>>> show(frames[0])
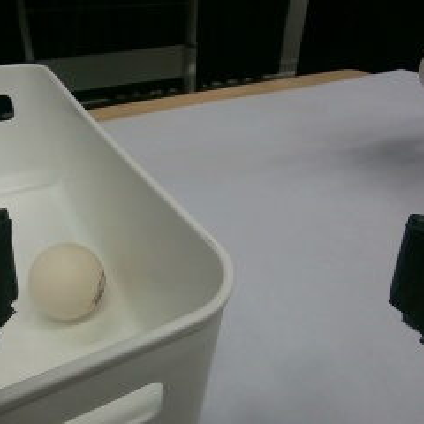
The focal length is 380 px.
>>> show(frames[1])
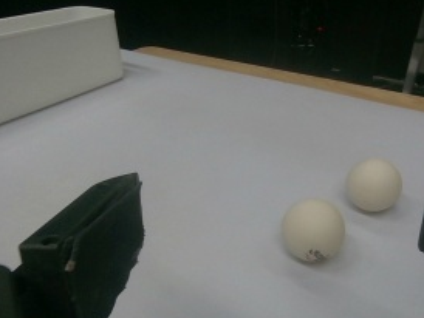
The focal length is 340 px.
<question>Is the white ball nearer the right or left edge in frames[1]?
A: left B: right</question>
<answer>B</answer>
